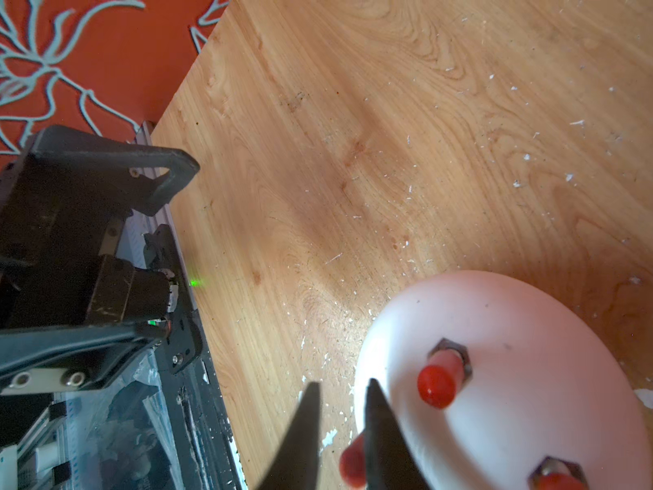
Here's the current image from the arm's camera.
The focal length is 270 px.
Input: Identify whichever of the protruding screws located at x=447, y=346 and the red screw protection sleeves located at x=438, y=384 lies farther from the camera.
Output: protruding screws
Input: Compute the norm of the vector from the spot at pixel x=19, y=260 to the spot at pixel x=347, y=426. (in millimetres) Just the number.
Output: 237
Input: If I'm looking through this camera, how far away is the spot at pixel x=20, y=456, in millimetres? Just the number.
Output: 707
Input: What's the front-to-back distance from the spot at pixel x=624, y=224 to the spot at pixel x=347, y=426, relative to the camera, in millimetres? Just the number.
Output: 93
